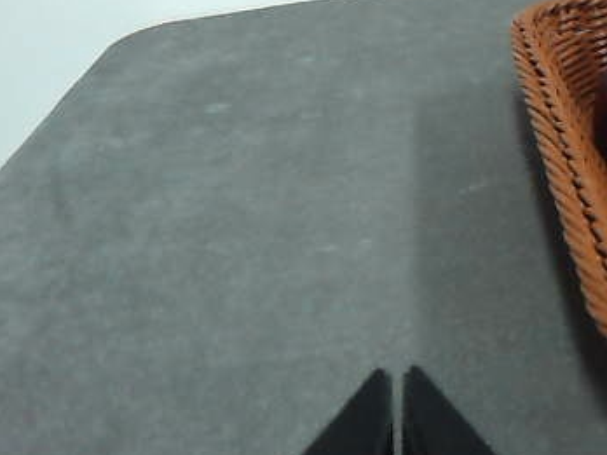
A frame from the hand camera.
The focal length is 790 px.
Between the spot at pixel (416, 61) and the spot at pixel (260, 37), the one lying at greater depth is the spot at pixel (260, 37).
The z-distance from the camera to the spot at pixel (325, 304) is 0.349 m.
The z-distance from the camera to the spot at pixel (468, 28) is 0.590 m.
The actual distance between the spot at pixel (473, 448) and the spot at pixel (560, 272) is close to 0.250 m.
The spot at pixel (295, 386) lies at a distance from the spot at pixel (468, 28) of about 0.374 m.
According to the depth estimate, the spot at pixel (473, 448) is 0.094 m from the camera.
